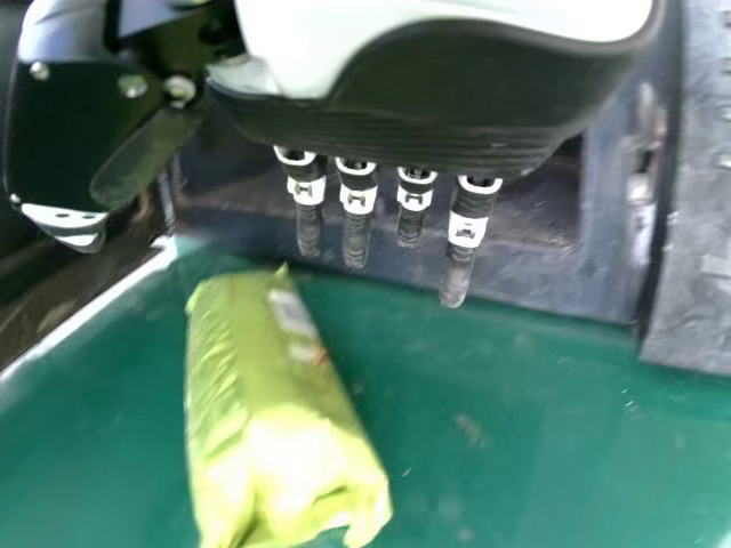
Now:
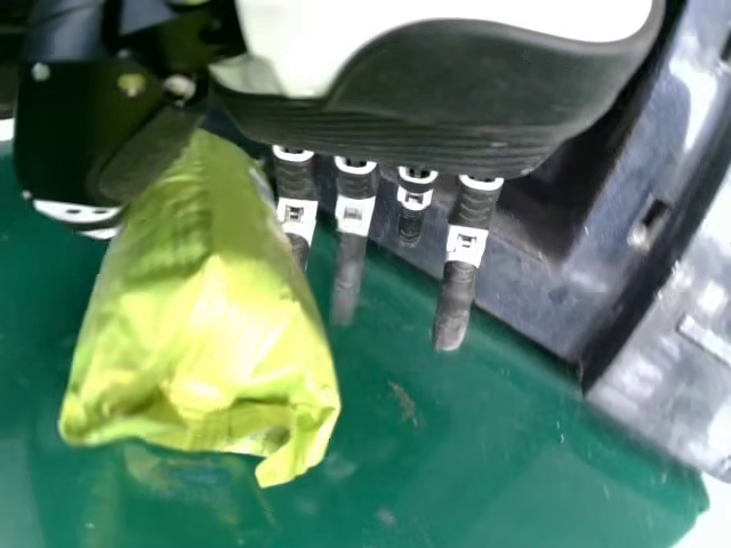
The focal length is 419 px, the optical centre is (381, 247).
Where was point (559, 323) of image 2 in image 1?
[599, 294]
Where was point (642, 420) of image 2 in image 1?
[701, 359]
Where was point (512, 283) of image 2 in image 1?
[544, 275]
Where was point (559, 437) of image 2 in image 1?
[621, 404]
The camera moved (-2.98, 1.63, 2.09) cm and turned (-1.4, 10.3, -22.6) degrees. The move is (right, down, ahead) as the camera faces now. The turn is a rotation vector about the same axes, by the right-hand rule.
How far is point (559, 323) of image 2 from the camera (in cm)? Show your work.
In image 1: (599, 294)
Lens distortion: too large to triangulate
Estimated depth ~ 20.0 cm
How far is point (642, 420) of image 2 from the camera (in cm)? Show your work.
In image 1: (701, 359)
Lens distortion: too large to triangulate
Estimated depth ~ 15.9 cm
